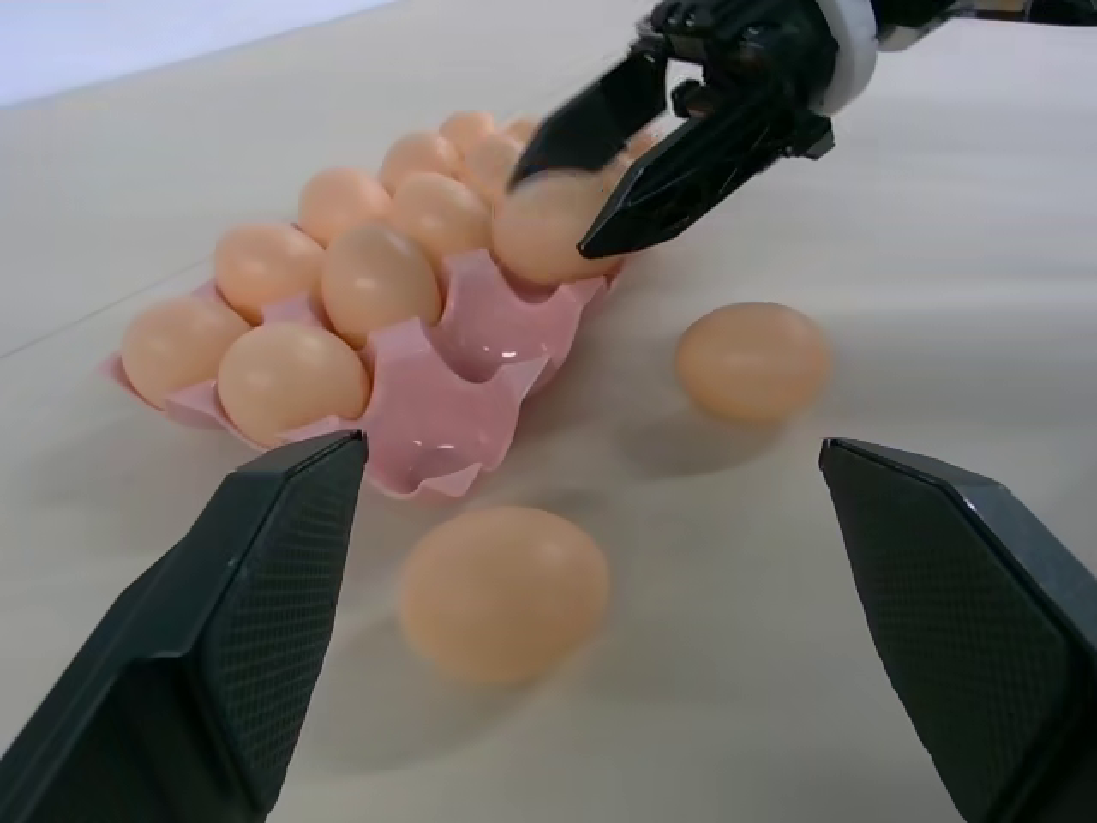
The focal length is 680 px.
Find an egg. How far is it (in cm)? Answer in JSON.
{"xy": [177, 342], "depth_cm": 22.1}
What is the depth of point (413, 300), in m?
0.216
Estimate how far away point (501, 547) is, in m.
0.148
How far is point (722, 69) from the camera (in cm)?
21.6
